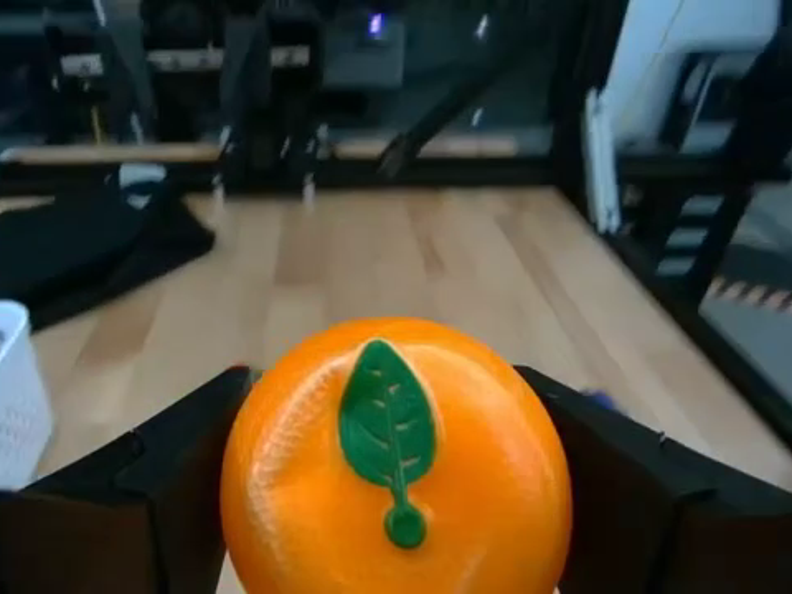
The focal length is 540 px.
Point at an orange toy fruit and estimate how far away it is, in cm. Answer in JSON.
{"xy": [396, 480], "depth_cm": 6.7}
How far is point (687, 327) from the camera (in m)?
0.428
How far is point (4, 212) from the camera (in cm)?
56.3
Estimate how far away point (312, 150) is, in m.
0.666
